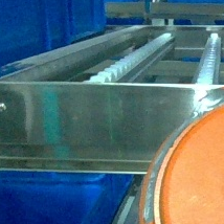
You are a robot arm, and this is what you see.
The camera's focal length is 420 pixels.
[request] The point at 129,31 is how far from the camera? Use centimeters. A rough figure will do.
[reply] 113
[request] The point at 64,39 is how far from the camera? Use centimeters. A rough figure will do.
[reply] 90
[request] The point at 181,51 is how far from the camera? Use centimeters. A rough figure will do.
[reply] 128
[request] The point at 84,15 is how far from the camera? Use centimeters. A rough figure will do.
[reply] 113
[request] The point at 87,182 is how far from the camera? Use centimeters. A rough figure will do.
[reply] 115
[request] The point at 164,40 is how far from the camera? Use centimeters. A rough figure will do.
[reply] 116
